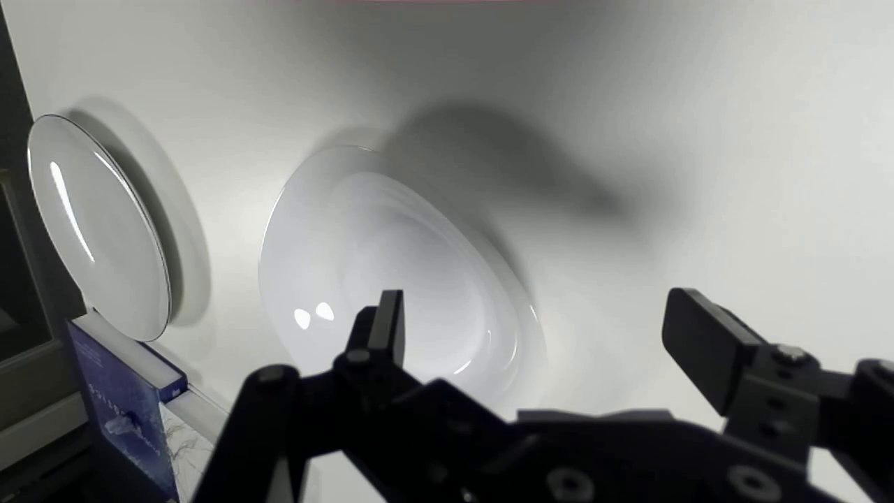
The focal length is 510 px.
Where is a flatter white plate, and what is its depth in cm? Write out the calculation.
Pixel: (98, 222)
Endpoints: (42, 117), (157, 337)
Size in pixels = √((157 − 42)² + (337 − 117)²) = 248 px
True size ≈ 23.4 cm
Depth = focal length × true size / size in pixels = 510 × 23.4 / 248 = 48.1 cm
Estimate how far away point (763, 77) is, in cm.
19.9
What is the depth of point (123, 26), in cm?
40.6
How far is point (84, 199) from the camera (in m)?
0.515
